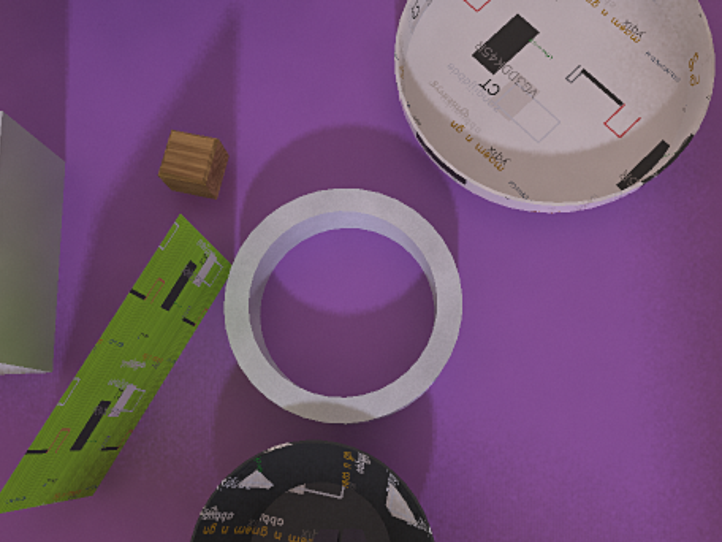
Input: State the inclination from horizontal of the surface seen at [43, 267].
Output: Approximately 90°.
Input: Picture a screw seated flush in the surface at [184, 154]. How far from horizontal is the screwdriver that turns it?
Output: Approximately 90°.
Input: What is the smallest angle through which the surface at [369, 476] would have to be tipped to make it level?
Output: Approximately 59°.
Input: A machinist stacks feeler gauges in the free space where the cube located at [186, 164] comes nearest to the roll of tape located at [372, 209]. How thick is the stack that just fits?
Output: Approximately 3.1 cm.
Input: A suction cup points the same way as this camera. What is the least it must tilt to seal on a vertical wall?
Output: Approximately 76°.
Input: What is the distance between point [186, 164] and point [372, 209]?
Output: Approximately 8.3 cm.
